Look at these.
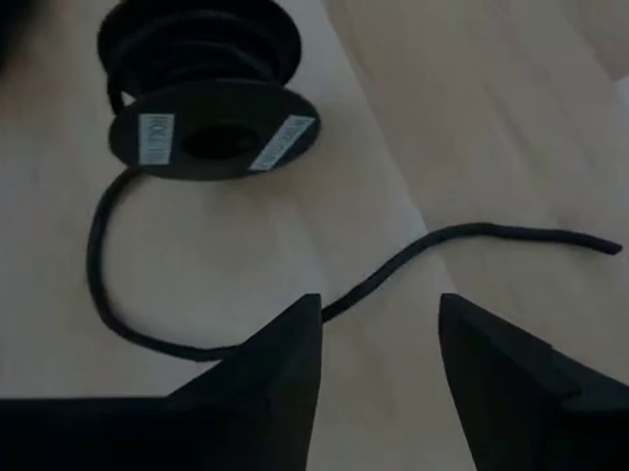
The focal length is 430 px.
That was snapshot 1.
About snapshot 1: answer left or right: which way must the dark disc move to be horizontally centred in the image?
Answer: Right
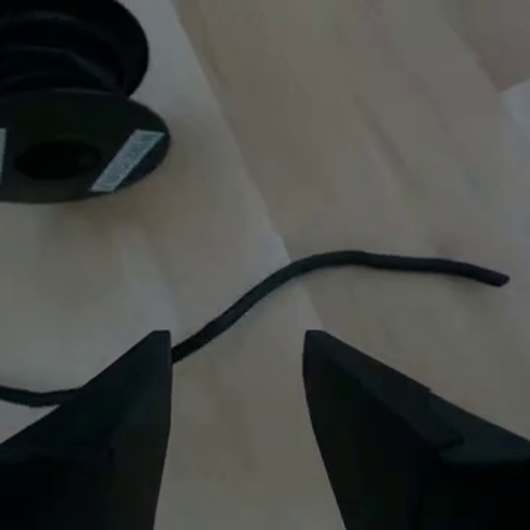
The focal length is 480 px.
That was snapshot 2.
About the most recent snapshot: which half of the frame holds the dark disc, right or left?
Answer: Left
